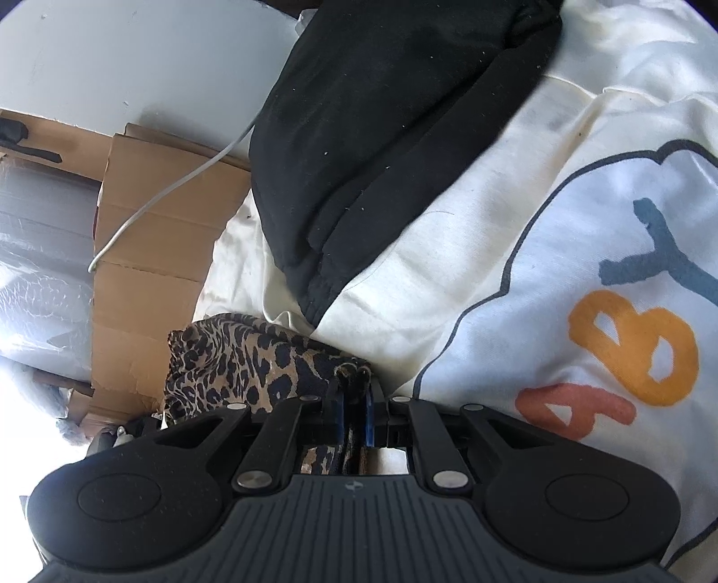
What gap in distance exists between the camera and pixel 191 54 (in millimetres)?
270

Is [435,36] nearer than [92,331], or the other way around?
[435,36]

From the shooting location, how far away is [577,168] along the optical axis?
0.090 meters

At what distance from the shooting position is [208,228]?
0.453 m

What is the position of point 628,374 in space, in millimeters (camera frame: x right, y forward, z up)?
(81, 74, -19)

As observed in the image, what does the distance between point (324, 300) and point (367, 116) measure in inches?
4.32

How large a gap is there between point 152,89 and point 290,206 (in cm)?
31.1

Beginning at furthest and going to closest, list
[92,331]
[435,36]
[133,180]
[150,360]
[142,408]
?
[142,408], [150,360], [92,331], [133,180], [435,36]

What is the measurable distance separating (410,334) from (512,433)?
0.081m

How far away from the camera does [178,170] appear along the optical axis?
36.0cm

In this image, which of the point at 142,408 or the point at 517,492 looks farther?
the point at 142,408

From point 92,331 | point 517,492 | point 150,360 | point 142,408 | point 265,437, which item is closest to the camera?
point 517,492

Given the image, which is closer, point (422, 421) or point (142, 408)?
point (422, 421)

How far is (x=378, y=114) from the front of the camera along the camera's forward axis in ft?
0.488

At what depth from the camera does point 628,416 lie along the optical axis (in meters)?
0.069

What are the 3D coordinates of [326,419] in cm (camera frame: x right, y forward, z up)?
(-1.0, 9.5, -3.2)

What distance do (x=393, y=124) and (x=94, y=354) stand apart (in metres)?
0.852

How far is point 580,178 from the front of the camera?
0.088m

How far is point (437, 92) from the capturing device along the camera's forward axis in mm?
127

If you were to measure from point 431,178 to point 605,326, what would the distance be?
95 mm

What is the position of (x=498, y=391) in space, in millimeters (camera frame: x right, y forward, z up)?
(48, 104, -27)

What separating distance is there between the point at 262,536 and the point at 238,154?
1.429ft

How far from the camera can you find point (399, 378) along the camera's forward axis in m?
0.144
